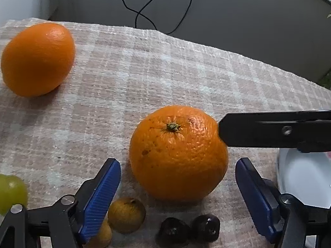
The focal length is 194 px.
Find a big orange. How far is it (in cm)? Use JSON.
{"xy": [178, 152], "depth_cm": 11.4}
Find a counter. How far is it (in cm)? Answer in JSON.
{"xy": [151, 76], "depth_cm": 21.9}
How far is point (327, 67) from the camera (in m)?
0.756
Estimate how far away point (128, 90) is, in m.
0.198
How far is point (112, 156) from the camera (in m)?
0.155
